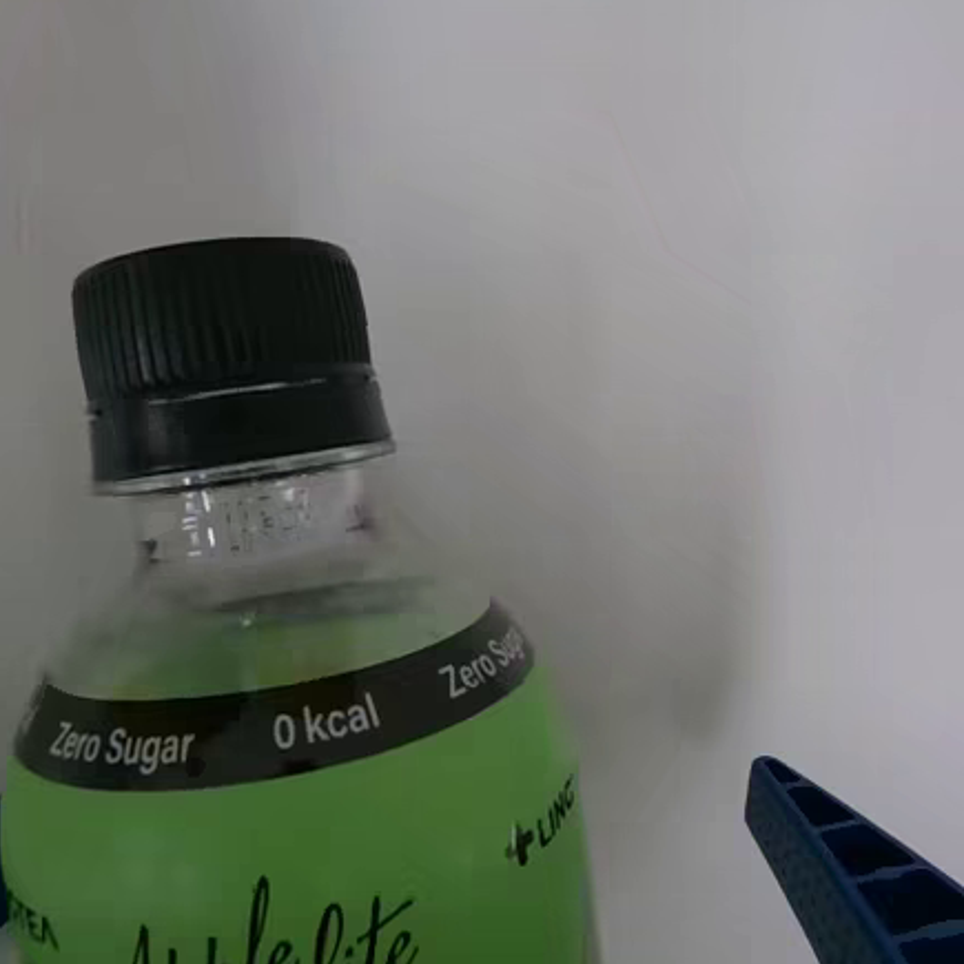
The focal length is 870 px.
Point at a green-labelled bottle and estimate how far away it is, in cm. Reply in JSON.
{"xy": [311, 938], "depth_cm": 7.0}
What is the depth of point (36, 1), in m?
0.114
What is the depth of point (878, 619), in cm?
16.9
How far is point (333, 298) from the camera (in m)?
0.087
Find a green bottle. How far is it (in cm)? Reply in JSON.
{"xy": [302, 891], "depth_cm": 7.0}
